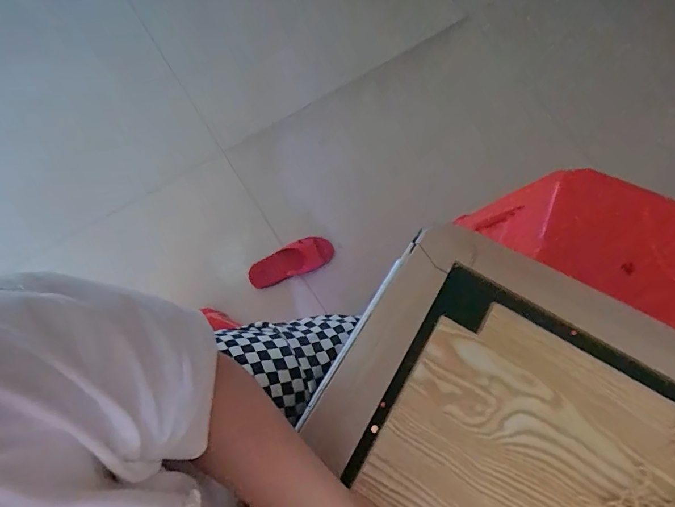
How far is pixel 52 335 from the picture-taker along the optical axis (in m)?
0.168

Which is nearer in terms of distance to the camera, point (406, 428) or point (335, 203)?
point (406, 428)

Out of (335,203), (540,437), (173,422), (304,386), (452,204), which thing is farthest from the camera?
(452,204)

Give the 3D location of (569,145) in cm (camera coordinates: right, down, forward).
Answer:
(77.2, -35.8, 134.5)

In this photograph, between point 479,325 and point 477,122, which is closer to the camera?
point 479,325

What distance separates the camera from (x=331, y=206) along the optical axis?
1188mm

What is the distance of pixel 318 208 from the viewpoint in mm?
1183

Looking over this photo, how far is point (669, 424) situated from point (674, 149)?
1437mm

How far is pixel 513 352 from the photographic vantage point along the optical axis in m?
0.427

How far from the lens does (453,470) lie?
39.8 cm

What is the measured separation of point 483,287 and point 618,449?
200 millimetres

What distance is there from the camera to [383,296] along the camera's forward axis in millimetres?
446

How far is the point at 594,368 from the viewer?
42.3cm

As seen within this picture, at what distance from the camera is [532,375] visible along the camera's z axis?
421 millimetres

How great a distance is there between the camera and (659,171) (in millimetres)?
1479

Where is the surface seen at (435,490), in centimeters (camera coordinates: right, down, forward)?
(9.6, 23.1, 39.5)

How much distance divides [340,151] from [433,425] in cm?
72.0

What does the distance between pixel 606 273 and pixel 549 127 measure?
787mm

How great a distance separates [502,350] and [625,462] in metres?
0.152

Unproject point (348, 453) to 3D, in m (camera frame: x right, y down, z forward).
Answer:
(0.011, 0.200, 0.406)

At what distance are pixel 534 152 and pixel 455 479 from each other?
1204 millimetres

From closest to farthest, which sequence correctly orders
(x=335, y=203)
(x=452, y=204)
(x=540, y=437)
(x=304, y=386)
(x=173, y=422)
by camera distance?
(x=173, y=422) → (x=540, y=437) → (x=304, y=386) → (x=335, y=203) → (x=452, y=204)

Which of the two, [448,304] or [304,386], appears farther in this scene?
[304,386]
